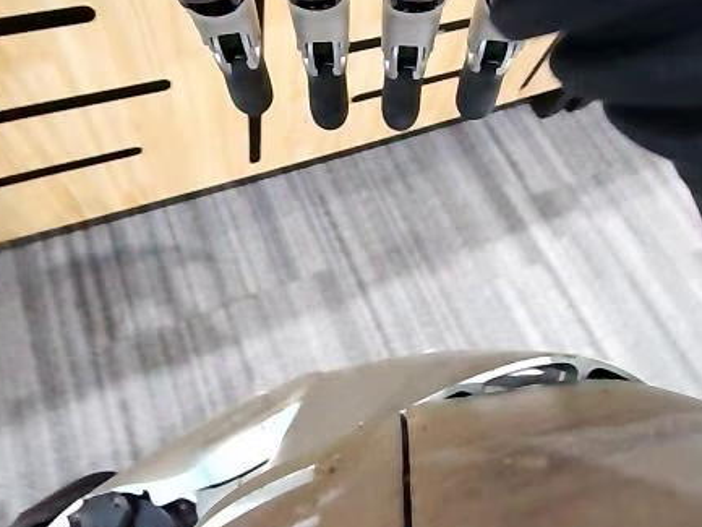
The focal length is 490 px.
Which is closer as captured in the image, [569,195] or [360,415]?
[360,415]

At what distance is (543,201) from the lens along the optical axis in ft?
2.85

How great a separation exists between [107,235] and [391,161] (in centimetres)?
45.7

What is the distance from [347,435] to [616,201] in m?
0.89

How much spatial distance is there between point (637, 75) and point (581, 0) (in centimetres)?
2.3

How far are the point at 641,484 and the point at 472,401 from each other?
0.206ft

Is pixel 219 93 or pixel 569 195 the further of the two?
pixel 569 195

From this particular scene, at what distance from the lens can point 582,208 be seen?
0.88 meters

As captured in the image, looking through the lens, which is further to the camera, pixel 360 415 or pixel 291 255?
pixel 291 255

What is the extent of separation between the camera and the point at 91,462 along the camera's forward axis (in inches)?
22.53

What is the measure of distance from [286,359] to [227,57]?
1.910 feet

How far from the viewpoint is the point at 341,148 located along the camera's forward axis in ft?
2.65

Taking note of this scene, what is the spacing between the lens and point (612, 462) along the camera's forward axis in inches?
4.50

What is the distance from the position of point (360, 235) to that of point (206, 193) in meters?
0.25

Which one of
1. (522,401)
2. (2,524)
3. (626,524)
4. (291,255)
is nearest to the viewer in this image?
(626,524)

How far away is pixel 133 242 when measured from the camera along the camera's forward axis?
2.309ft

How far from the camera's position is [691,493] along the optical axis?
9.9 centimetres

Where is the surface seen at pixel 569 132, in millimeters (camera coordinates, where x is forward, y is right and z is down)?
(928, 431, -258)

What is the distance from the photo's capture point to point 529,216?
85.7 cm

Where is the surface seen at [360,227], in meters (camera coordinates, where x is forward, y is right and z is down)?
(0.798, 0.017, -0.059)

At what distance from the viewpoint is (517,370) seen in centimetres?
17.8

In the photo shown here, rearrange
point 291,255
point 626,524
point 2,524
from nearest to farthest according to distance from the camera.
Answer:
point 626,524
point 2,524
point 291,255

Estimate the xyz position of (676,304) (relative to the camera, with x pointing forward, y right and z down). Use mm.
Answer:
(841, 578, 71)
